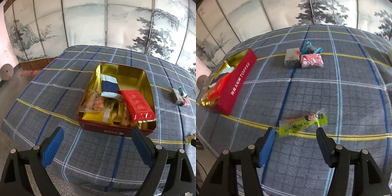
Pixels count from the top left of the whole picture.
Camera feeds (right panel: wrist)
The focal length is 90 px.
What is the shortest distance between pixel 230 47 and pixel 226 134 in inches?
59.00

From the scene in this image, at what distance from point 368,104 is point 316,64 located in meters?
0.14

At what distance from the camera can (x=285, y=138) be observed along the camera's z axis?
13.9 cm

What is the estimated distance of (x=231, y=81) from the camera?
20.1 centimetres

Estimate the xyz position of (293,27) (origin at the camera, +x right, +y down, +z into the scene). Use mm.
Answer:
(-3, -430, 444)

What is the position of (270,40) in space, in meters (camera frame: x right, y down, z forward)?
(-0.118, -0.285, 0.386)

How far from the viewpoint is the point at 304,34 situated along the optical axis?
1.107 ft

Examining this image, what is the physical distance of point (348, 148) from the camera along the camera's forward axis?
0.356ft

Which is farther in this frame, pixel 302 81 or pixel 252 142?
pixel 302 81

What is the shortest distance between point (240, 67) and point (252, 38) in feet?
1.59

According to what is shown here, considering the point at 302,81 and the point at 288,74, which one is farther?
the point at 288,74

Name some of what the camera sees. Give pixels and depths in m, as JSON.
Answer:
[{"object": "grey block", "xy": [292, 58], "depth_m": 0.206}, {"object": "lime-green snack bar", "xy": [303, 124], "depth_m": 0.131}, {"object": "teal wrapper", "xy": [310, 49], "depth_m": 0.216}, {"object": "pink packet", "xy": [311, 60], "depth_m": 0.192}]

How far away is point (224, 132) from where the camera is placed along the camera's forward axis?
0.17 m

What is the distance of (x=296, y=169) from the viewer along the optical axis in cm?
10.8

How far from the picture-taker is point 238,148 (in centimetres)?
14.4

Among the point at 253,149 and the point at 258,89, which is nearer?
the point at 253,149

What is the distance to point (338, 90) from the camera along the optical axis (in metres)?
0.17

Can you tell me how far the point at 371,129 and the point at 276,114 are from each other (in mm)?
177
